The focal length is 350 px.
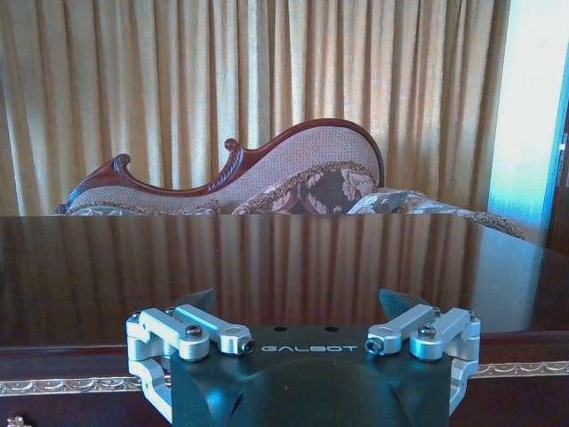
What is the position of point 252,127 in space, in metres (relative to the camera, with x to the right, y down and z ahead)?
(-0.189, -0.576, 2.278)

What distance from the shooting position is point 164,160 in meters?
2.304

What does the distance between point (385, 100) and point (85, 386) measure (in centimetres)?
241.8

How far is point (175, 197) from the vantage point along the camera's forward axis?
70.75 inches

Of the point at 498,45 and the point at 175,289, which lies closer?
the point at 175,289

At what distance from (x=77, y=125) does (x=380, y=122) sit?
1.996m

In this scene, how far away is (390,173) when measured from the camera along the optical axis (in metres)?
2.445

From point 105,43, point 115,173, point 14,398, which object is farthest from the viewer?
point 105,43

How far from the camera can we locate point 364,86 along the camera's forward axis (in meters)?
2.332

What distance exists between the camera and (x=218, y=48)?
2.195m

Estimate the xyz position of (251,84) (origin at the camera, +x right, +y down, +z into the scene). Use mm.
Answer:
(-192, -839, 2229)

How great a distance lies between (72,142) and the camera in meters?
2.246

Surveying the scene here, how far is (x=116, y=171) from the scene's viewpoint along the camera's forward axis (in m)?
1.784

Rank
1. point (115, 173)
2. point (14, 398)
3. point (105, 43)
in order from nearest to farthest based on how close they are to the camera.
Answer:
1. point (14, 398)
2. point (115, 173)
3. point (105, 43)

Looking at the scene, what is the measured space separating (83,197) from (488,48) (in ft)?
8.730

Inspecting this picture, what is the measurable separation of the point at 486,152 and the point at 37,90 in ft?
9.915

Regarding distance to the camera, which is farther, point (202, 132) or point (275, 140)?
point (202, 132)

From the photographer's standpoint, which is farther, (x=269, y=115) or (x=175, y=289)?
(x=269, y=115)

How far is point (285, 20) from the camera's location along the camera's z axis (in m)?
2.217

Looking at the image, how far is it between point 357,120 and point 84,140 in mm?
1814

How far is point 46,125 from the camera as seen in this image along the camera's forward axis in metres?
2.210

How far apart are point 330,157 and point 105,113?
1499 millimetres

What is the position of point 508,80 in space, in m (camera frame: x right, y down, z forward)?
(1.263, -0.752, 1.919)
